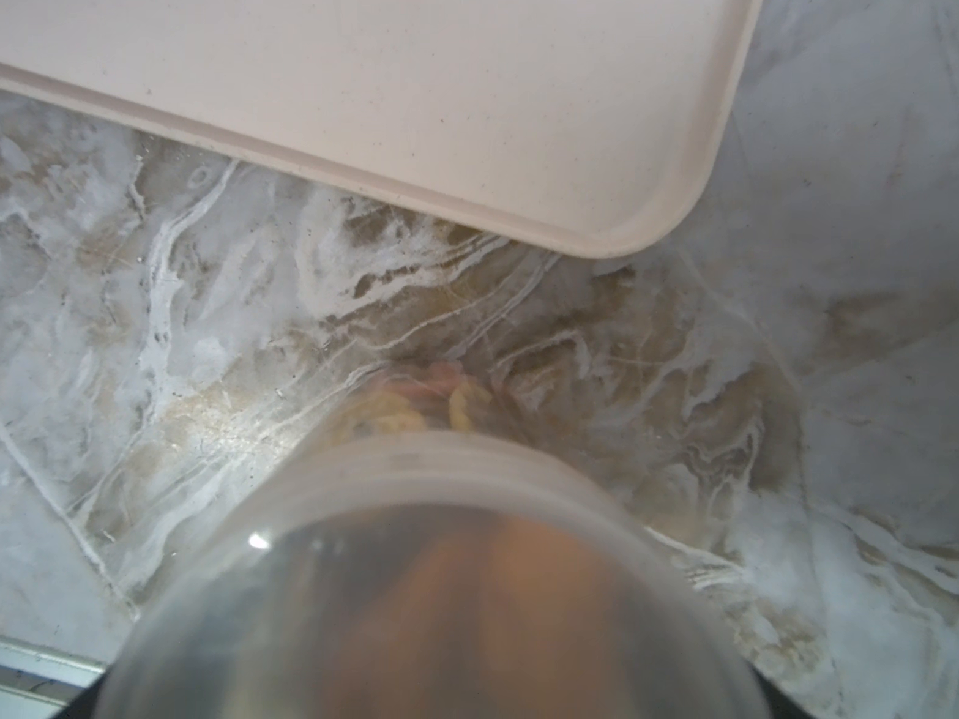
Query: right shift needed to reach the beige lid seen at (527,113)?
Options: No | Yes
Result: Yes
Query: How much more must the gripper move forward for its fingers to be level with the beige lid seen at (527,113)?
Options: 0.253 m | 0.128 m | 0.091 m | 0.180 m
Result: 0.091 m
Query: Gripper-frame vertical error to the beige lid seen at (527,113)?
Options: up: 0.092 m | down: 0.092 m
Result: up: 0.092 m
